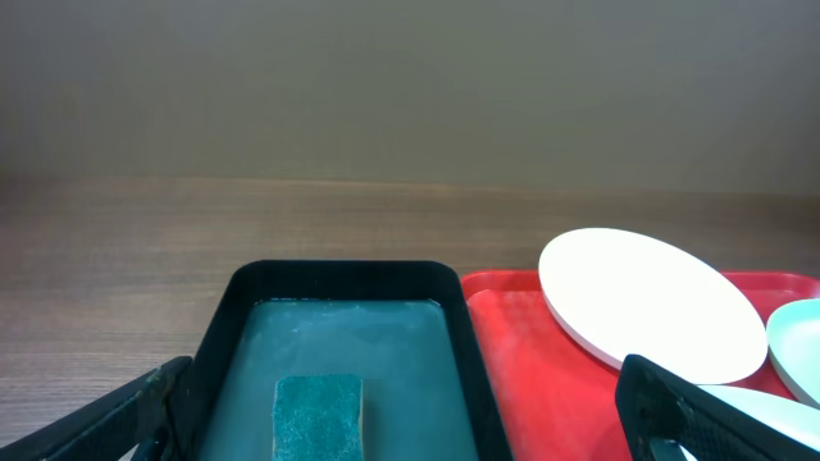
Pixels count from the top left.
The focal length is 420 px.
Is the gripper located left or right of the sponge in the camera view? right
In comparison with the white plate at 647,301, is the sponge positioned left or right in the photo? left
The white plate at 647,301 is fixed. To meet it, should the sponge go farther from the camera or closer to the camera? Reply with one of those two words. farther
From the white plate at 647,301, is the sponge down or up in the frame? down
